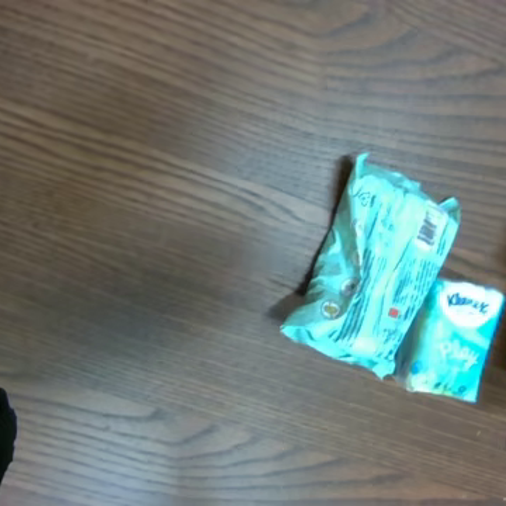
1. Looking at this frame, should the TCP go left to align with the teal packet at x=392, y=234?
no
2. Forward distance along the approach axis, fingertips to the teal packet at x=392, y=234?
Approximately 18 centimeters.
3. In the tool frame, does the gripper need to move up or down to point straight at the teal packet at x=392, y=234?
Down.
